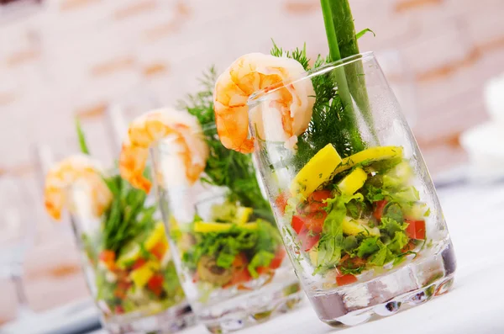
The real-world distance between the green herb garnish at x=224, y=158 and the tall clear glass at x=352, y=194 is approximately 10 cm.
Out of the yellow bell pepper slice at x=369, y=156 and the glass of salad appetizer at x=213, y=218, closest to the camera is the yellow bell pepper slice.
Between the tall clear glass at x=352, y=194 and the diced tomato at x=240, y=270, the greater distance from the camera belongs to the diced tomato.
